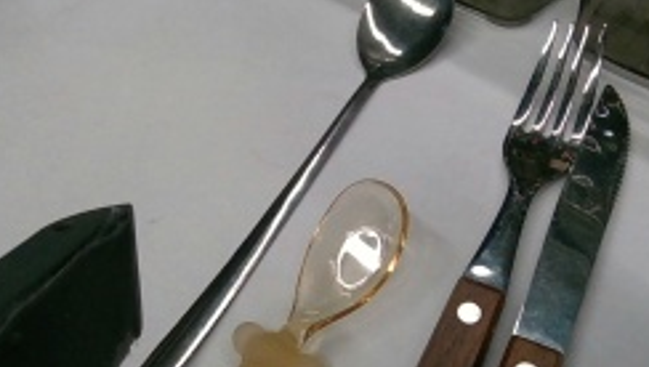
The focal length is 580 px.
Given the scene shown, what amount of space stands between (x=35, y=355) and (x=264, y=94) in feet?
0.558

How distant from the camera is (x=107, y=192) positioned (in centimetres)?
20.2

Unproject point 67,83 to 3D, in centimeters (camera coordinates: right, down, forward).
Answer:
(-10.8, -4.2, 25.0)

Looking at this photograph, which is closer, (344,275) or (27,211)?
(344,275)

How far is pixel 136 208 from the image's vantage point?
0.195 meters

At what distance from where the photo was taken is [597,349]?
140 millimetres

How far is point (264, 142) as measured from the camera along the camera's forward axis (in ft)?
0.675

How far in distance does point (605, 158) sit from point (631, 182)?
11 mm

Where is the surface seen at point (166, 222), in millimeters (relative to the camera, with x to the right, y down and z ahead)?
(-50, 12, 188)

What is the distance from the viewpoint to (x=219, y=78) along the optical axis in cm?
23.5

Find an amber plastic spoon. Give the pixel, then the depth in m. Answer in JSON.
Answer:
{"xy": [347, 261], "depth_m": 0.160}

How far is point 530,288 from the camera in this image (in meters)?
0.148

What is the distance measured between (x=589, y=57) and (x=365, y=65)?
3.17 inches

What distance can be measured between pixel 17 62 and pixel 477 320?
23.4 centimetres

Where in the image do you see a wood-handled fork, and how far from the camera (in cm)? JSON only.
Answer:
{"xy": [538, 142], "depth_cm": 18.2}

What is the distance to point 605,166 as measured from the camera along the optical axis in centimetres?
17.2

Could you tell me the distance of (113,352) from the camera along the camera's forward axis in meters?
0.078

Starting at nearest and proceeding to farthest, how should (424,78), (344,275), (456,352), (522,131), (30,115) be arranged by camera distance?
(456,352) < (344,275) < (522,131) < (424,78) < (30,115)

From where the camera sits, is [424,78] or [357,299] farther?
[424,78]
